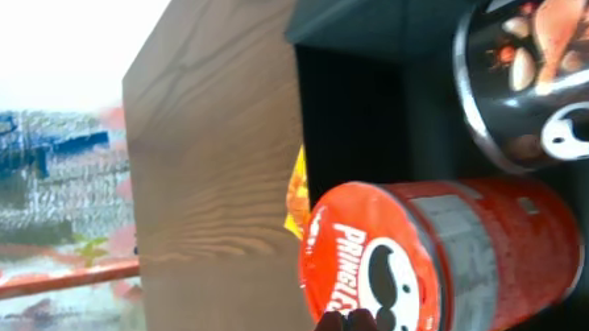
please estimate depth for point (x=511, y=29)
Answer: Around 0.127 metres
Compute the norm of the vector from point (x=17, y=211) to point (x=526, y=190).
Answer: Around 1.027 metres
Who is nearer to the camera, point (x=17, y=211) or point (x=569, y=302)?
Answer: Point (x=569, y=302)
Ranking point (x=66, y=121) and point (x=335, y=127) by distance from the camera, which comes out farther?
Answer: Point (x=66, y=121)
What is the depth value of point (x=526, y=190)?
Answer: Around 0.167 metres
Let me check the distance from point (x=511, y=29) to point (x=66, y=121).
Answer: Around 1.042 metres
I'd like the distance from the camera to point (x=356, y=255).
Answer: Around 0.147 metres
